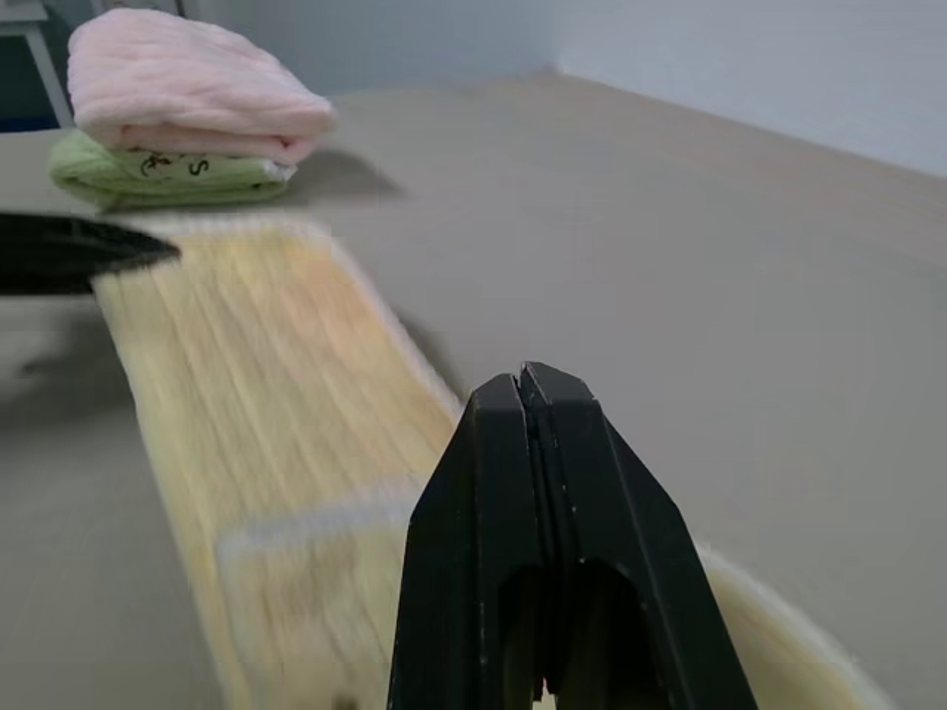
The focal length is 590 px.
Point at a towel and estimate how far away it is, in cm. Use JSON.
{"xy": [163, 82], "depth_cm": 39.9}
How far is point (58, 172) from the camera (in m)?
0.399
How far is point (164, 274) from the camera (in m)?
0.245
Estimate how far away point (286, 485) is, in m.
0.162
